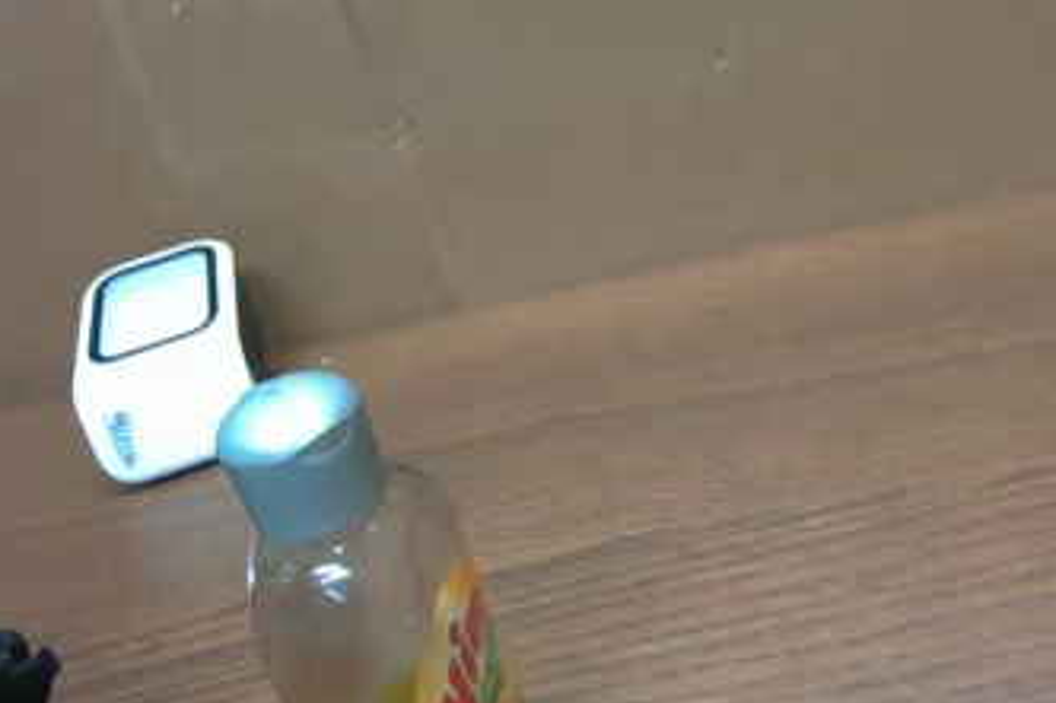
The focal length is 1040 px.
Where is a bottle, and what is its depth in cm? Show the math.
Position in the image: (386, 663)
Endpoints: (279, 692), (485, 608)
Apparent size = √((485 − 279)² + (692 − 608)²) = 222 px
Actual size ≈ 4.8 cm
Depth = focal length × actual size ÷ apparent size = 1040 × 4.8 ÷ 222 = 22.5 cm
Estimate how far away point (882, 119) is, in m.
0.589
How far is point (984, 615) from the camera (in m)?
0.328
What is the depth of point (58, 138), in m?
0.628
